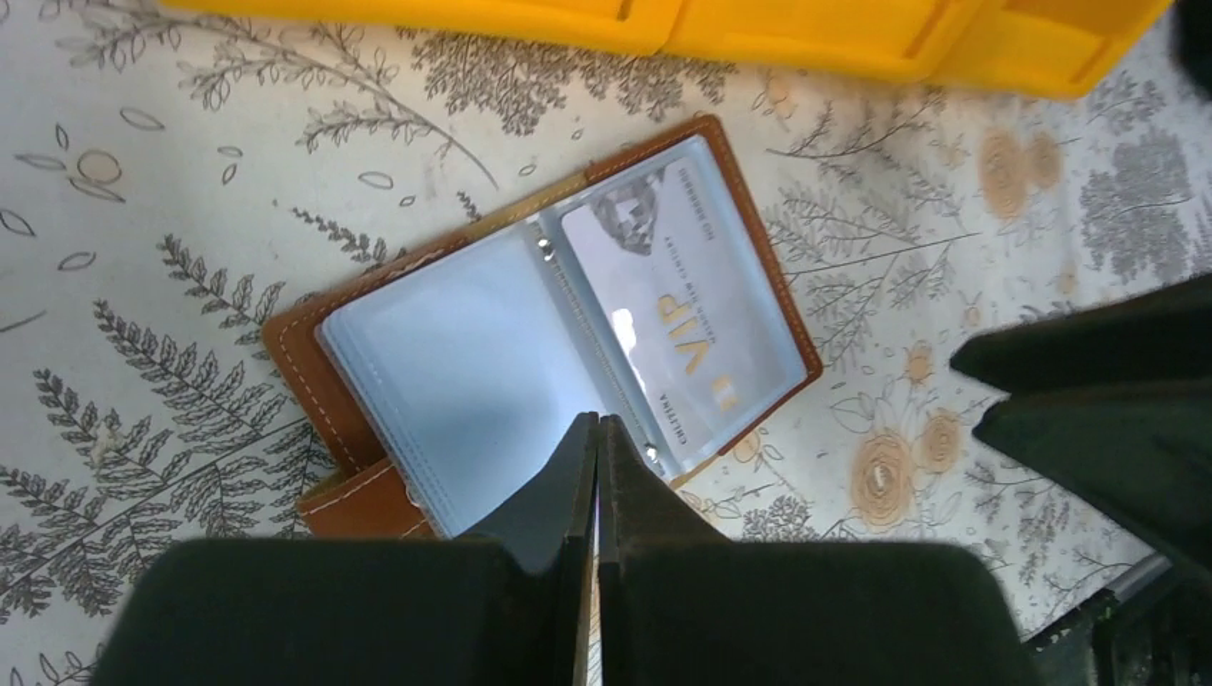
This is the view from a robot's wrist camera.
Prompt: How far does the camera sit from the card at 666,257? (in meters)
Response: 0.194 m

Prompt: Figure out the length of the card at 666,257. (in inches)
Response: 3.6 in

